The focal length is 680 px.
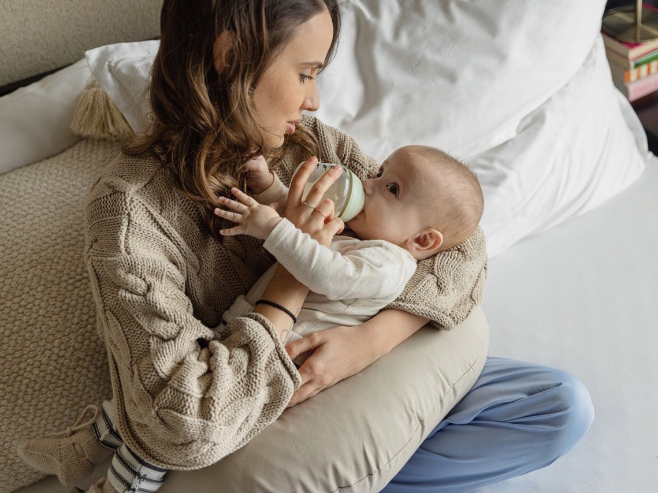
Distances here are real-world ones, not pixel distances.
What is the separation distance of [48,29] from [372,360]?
1.08 metres

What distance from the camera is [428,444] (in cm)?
126

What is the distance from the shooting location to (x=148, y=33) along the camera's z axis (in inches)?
67.6

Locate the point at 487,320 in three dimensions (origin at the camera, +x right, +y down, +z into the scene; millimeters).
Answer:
(362, 169, 1542)

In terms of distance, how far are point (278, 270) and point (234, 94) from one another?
285 millimetres

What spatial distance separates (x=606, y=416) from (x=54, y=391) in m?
1.05

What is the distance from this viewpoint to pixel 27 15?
1499 mm

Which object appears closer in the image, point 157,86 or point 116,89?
point 157,86

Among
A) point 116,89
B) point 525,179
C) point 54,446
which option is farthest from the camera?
point 525,179

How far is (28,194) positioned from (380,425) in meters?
0.84

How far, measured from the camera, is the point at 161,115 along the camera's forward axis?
107 cm

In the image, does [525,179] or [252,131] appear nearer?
[252,131]

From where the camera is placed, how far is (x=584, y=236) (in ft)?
5.61

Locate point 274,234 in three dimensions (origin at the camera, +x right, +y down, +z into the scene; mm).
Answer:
(-81, -18, 990)

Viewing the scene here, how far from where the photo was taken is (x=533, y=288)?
1.59 metres

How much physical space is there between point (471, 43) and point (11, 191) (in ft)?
3.52

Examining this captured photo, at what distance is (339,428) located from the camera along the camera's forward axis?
1.02 metres

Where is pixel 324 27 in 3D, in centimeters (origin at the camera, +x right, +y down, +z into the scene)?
(-1, -34, 104)

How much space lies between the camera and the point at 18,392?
115 centimetres

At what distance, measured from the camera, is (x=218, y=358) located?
0.92 m

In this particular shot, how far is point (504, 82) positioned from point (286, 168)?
0.65 metres

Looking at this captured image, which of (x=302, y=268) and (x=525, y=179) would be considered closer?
(x=302, y=268)

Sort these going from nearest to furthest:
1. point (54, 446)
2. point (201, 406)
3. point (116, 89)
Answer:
point (201, 406), point (54, 446), point (116, 89)
